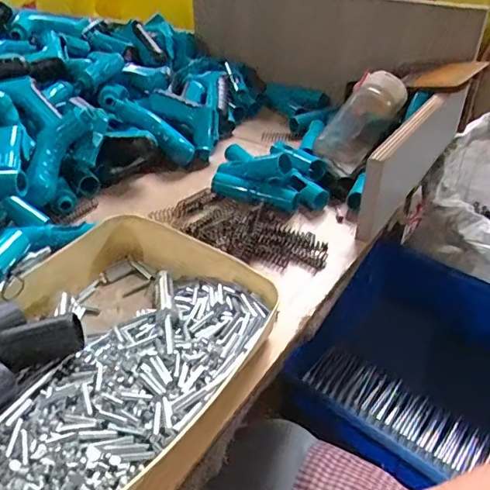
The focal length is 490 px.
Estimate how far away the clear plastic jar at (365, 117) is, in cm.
73.8
